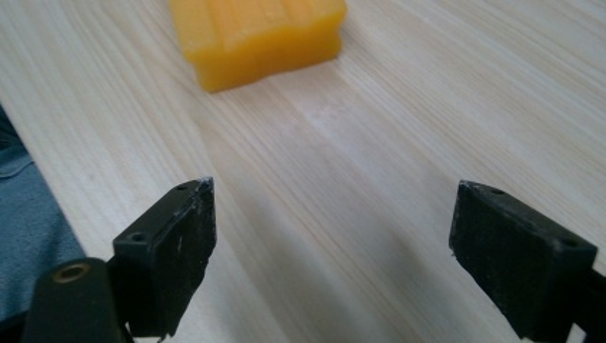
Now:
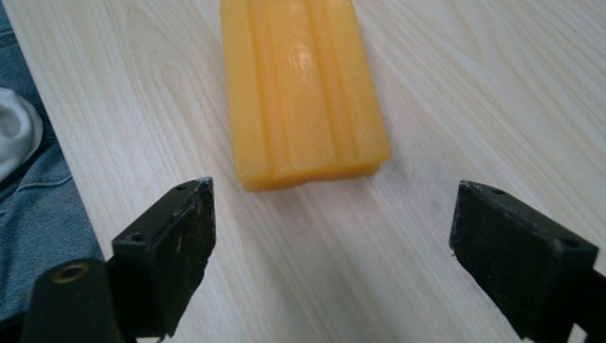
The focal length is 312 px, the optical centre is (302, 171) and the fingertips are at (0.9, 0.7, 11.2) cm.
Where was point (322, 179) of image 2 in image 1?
[283, 67]
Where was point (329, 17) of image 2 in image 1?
out of view
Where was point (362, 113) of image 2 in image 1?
out of view
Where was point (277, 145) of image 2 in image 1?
[224, 16]
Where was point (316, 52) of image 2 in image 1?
out of view
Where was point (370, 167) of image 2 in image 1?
[330, 40]
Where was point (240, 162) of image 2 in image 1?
[184, 33]
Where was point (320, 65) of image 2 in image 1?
out of view
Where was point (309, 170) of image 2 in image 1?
[262, 35]
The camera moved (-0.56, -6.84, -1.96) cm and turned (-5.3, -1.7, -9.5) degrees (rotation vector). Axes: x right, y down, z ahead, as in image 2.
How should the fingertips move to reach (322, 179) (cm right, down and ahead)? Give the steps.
In image 1: (283, 67)
Lens distortion: small
Without the rotation = (283, 67) rotated by (5.3, 1.7, 9.5) degrees = (312, 33)
Shift in y = 33 - 179 = -146 px
Pixels from centre = 33 - 171 = -138 px
Depth = (focal length * move down - pixels from centre * move ahead) / shift = (312 * (-6.84) - (-138) * (-1.96)) / (-146) = (-2134.08 - 270.48) / (-146) = -2404.56 / (-146) = 16.5 cm
Right of the camera = (x - centre x) * depth / focal length = (322 - 302) * 16.5 / 312 = 1.1 cm
Down from the camera = (y - centre y) * depth / focal length = (179 - 171) * 16.5 / 312 = 0.4 cm
From the fingertips = (right, down, depth) - fingertips = (1.1, 0.4, 16.5) - (0.9, 0.7, 11.2) = (0.2, -0.3, 5.3) cm
Between the fingers? no
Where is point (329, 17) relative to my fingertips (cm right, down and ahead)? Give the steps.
In image 1: out of view, so can't triangulate
Estimated depth ≈ 16.2 cm
Right of the camera = (x - centre x) * depth / focal length = (329 - 302) * 16.2 / 312 = 1.4 cm
Down from the camera = (y - centre y) * depth / focal length = (17 - 171) * 16.2 / 312 = -8.0 cm
From the fingertips = (right, down, depth) - fingertips = (1.4, -8.0, 16.2) - (0.9, 0.7, 11.2) = (0.5, -8.7, 5.0) cm
Between the fingers? no
